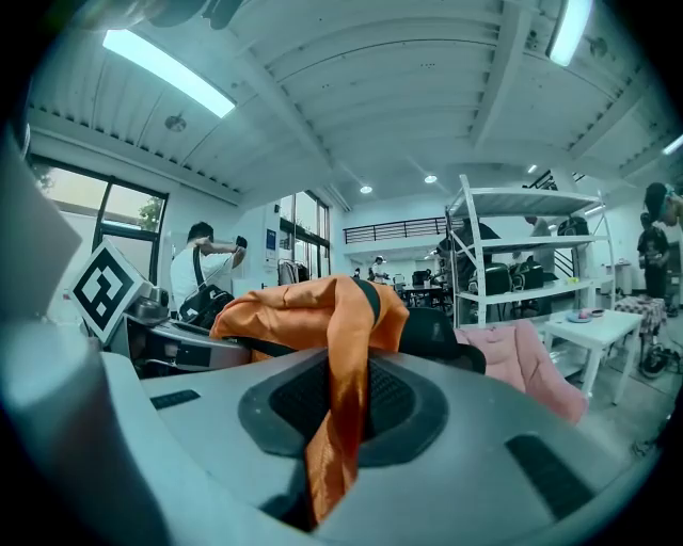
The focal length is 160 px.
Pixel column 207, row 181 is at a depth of 1.76 metres.
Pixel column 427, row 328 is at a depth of 0.47 metres.
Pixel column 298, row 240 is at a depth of 4.57 metres.
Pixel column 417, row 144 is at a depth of 1.53 metres.
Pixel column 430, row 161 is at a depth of 1.54 metres.
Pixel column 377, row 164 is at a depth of 1.71 metres.
